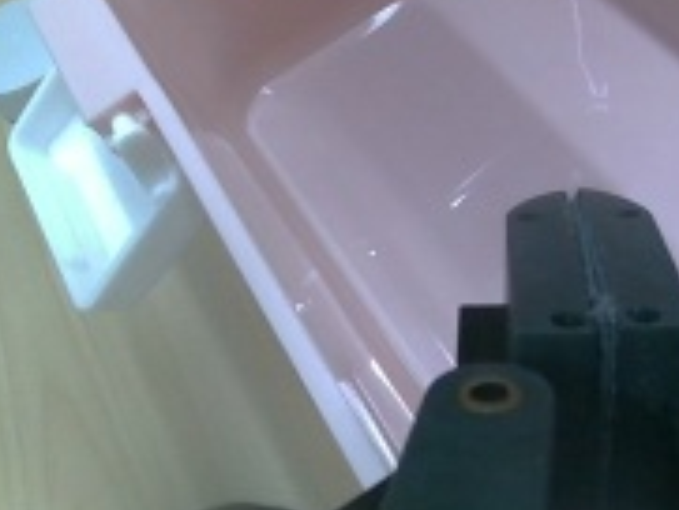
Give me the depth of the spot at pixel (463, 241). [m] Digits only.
0.236

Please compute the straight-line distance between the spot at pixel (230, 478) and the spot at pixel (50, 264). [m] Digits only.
0.102

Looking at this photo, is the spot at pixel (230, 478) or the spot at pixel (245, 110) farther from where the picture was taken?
spot at pixel (245, 110)

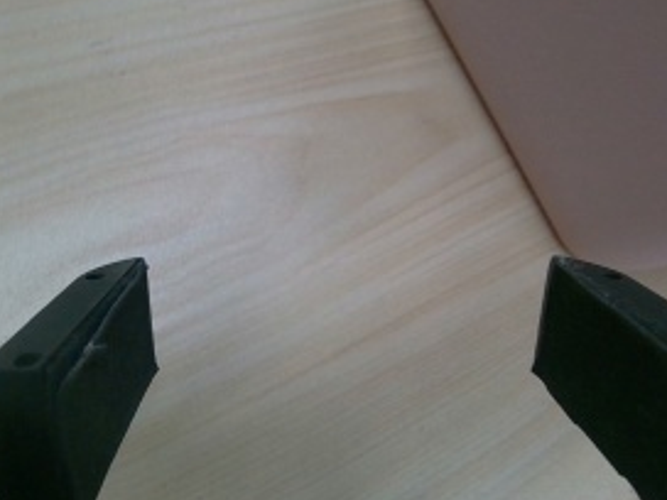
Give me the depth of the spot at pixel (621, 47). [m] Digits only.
0.151

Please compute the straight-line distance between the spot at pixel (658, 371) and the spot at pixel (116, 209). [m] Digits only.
0.125

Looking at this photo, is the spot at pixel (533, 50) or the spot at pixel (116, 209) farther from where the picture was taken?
spot at pixel (533, 50)

